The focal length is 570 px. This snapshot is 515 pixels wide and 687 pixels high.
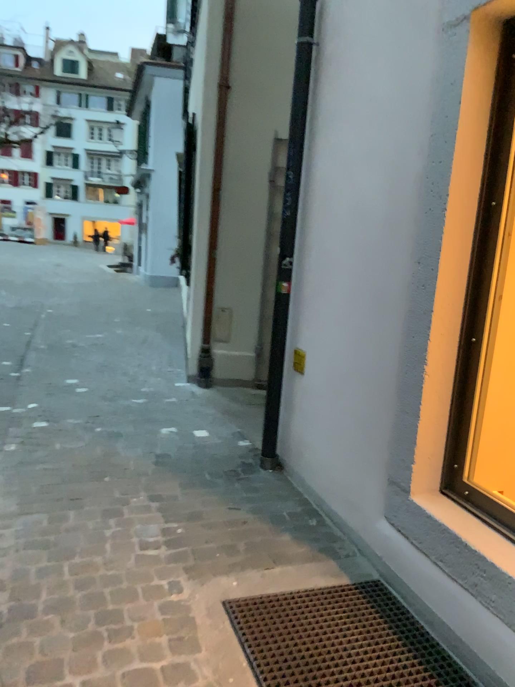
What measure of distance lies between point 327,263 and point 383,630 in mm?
1658

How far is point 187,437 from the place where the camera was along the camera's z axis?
3.69 m

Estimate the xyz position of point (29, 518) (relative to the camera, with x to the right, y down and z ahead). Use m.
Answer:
(-1.02, 0.82, 2.55)

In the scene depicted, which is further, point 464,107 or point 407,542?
point 407,542

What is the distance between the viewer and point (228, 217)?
15.8 feet

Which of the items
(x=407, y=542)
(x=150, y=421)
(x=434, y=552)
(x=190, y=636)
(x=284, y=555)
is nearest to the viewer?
(x=190, y=636)

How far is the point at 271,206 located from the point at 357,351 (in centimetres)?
259

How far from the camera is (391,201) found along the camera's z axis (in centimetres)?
232

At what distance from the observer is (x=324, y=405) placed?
2.84 meters

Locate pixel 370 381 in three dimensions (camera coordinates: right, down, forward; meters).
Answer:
(0.49, 0.19, 2.43)

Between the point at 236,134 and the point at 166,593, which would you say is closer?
the point at 166,593

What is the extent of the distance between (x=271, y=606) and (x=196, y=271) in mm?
3248

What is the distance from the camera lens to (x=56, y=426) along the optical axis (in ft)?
12.3

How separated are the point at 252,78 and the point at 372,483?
361 centimetres

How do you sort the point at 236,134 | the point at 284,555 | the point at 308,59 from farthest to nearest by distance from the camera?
the point at 236,134, the point at 308,59, the point at 284,555

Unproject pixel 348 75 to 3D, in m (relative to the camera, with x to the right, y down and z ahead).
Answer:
(0.44, -1.23, 2.69)

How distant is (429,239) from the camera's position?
6.73 ft

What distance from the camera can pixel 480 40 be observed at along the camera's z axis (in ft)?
6.35

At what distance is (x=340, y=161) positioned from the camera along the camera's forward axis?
9.02 ft

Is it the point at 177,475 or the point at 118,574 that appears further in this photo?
the point at 177,475

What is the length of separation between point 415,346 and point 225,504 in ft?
4.23

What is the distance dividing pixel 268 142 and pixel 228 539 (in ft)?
11.1

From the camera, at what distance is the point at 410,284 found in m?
2.17
